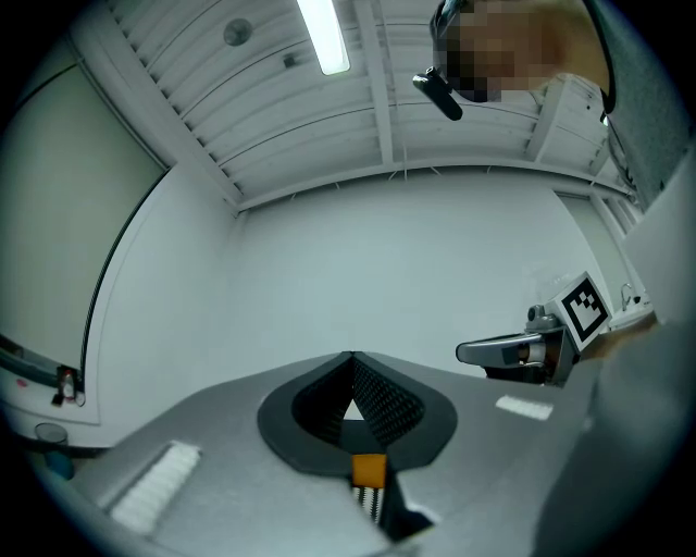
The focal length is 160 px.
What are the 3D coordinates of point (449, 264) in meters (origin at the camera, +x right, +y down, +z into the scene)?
(0.723, -0.089, 1.066)

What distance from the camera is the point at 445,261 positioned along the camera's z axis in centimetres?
108.3

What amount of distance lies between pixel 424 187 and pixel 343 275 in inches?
46.85

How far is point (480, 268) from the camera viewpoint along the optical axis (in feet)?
3.29

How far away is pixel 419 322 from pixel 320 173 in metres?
1.71

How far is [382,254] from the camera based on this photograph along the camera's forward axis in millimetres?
1220

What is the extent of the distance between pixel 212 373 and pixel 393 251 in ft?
6.14

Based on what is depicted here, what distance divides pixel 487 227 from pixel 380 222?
0.93 m

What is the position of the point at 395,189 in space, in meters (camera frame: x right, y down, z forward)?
(0.457, -0.862, 1.469)

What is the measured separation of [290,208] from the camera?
1694 mm

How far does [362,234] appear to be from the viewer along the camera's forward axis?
52.33 inches

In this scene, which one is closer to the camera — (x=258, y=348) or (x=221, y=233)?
(x=258, y=348)

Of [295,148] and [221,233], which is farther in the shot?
[221,233]

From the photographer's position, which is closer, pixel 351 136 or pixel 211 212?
pixel 351 136

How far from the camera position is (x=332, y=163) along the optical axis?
151.3 centimetres

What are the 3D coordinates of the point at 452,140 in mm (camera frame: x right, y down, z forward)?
(1036, -1361, 1183)

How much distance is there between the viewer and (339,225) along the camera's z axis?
142.4 cm

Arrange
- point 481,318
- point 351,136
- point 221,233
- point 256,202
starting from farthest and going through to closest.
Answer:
point 256,202 → point 221,233 → point 351,136 → point 481,318

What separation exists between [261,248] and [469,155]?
2373mm

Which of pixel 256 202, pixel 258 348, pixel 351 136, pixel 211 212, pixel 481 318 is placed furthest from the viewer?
pixel 256 202

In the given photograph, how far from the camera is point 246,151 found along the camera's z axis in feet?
4.22

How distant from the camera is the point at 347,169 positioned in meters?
1.50

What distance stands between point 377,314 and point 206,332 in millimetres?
1616
